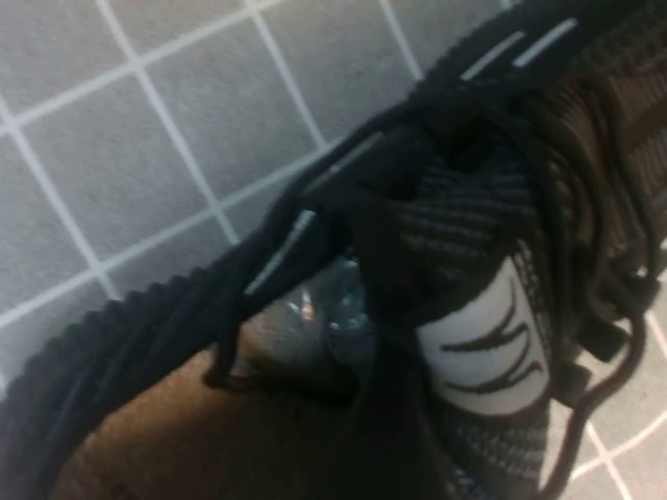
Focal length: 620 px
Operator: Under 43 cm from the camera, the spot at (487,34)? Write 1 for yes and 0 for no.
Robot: 1
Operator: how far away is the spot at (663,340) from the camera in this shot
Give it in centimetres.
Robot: Close to 23.2 cm.
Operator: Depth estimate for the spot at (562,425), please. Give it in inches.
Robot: Close to 8.8 in.
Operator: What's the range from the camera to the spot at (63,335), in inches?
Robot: Somewhere near 7.1 in.
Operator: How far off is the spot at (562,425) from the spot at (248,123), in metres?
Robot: 0.151 m or so.
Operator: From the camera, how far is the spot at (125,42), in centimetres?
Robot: Close to 18.5 cm.
